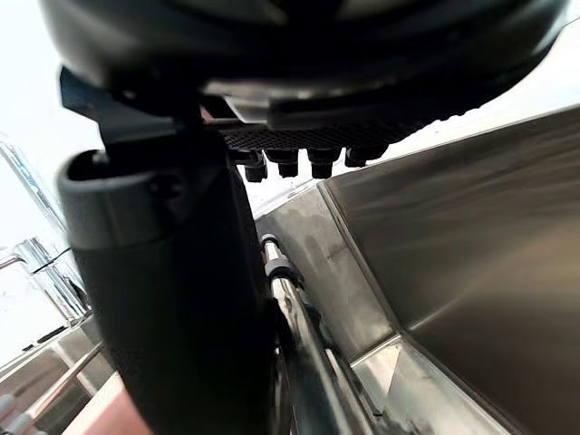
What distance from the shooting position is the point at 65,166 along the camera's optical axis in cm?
4.9

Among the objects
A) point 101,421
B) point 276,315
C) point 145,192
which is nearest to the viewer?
point 145,192

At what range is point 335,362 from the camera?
6.5cm

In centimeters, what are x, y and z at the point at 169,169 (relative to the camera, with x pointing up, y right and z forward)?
(0.9, -2.2, 4.9)

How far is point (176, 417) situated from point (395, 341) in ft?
1.35

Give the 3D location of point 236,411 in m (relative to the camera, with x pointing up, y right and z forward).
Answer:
(-0.043, -0.013, 0.062)

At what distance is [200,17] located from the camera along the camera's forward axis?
4.2 cm

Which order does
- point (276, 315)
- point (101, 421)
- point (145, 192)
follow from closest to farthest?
point (145, 192) < point (276, 315) < point (101, 421)

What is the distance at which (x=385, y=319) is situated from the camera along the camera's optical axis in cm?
41.5

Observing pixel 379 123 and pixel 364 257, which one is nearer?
pixel 379 123

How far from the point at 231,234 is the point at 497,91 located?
0.212 ft

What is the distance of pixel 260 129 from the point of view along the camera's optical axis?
71mm

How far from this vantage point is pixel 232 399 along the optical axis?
0.06 meters

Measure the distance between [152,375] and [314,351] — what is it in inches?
1.36

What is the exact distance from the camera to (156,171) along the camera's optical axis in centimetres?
4.8

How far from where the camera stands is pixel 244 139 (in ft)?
0.25

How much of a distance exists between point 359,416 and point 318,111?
6.0 cm

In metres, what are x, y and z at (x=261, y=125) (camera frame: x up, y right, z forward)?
(0.024, -0.009, 0.069)

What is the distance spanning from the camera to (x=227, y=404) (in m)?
0.06

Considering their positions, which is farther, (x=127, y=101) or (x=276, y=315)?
(x=276, y=315)

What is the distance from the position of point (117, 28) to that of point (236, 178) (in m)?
0.03

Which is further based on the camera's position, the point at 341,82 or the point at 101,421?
the point at 101,421

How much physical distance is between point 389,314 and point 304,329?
0.38m
